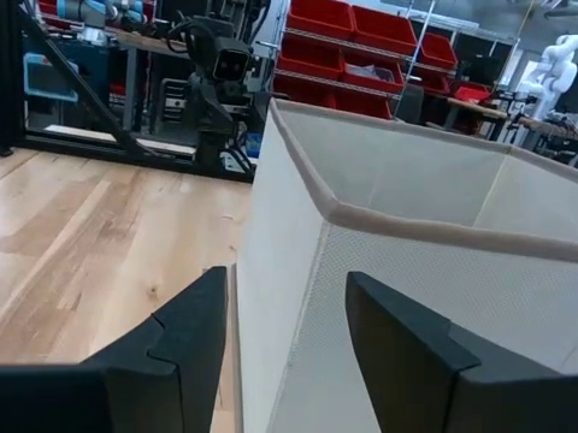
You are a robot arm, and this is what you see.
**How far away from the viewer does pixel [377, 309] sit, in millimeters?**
Approximately 86 millimeters.

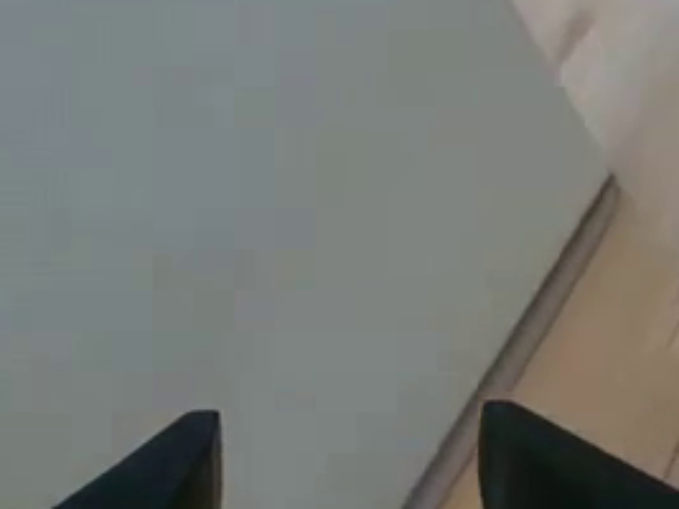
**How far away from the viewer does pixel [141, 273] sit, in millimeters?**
Approximately 165 millimeters.

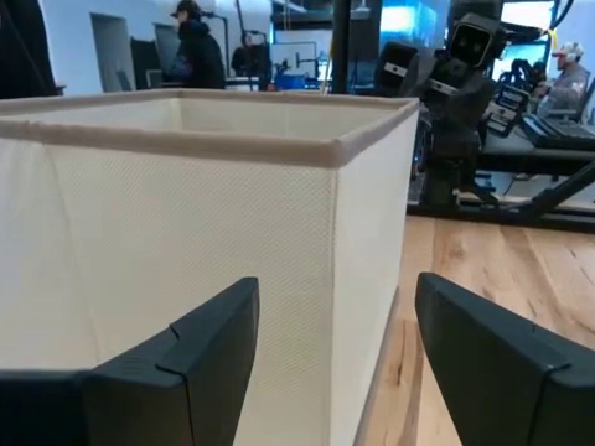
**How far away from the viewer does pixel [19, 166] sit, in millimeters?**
Approximately 195 millimeters.

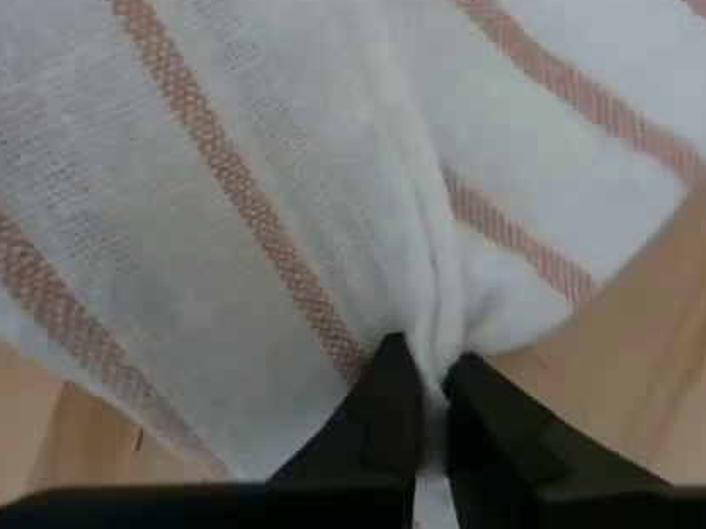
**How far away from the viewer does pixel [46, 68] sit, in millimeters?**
Approximately 95 millimeters.

